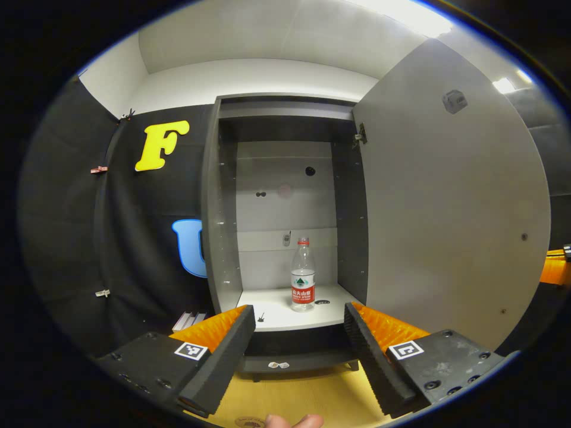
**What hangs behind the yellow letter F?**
The yellow letter F is in front of a black cloth-like covering.

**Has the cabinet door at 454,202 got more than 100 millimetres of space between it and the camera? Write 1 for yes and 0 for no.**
1

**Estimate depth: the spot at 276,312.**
450 millimetres.

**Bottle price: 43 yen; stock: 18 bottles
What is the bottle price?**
The bottle price is 43 yen.

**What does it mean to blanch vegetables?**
Boil briefly, then cool quickly

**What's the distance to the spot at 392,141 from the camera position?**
298 millimetres.

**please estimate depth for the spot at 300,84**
937 millimetres.

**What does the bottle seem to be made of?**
The bottle seems to be made of clear plastic.

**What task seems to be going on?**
Reaching for a bottle in a cabinet

